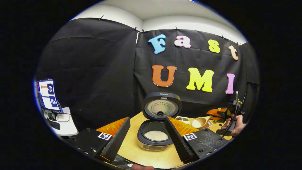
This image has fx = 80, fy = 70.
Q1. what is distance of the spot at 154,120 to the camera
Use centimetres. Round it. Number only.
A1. 44

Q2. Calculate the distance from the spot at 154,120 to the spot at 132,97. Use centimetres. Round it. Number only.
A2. 63

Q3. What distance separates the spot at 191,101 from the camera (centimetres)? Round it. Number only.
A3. 76

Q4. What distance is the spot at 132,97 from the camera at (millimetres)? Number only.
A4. 1003

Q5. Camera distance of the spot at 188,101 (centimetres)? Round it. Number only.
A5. 77

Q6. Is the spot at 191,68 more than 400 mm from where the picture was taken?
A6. Yes.

